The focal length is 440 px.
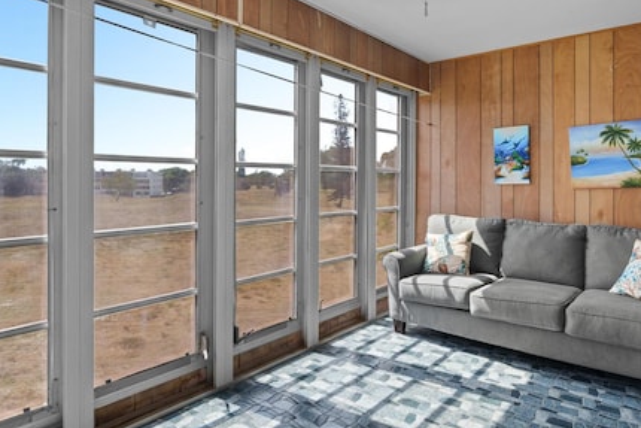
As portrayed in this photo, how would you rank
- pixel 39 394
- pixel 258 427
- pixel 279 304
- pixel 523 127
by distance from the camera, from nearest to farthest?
pixel 39 394, pixel 258 427, pixel 279 304, pixel 523 127

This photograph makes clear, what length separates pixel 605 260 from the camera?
3.61 metres

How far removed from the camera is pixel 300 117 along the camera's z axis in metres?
3.37

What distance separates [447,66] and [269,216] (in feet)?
9.00

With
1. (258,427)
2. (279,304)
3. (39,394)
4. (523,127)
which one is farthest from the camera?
(523,127)

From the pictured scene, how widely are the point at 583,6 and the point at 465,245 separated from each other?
1999 mm

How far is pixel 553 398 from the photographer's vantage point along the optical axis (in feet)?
9.34

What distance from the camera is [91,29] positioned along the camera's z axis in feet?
6.53

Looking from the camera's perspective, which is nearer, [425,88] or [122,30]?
[122,30]

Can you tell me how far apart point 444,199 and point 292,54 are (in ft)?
7.69

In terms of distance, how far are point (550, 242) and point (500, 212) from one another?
0.67m

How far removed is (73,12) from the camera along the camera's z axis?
191cm

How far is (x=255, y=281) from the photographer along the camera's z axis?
121 inches

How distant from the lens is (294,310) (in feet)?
11.4

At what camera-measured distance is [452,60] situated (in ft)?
15.2

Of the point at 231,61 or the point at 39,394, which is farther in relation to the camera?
the point at 231,61

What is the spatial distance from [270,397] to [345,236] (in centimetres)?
165

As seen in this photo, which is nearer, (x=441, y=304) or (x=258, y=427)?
(x=258, y=427)

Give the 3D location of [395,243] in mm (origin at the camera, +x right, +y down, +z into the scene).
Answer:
(748, 292, 4684)

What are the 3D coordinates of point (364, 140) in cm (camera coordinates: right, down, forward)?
(38, -67, 406)

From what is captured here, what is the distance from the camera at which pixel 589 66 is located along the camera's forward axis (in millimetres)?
3930

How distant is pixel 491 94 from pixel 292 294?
2.75 m

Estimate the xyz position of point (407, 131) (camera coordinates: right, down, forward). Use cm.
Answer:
(91, -88, 479)
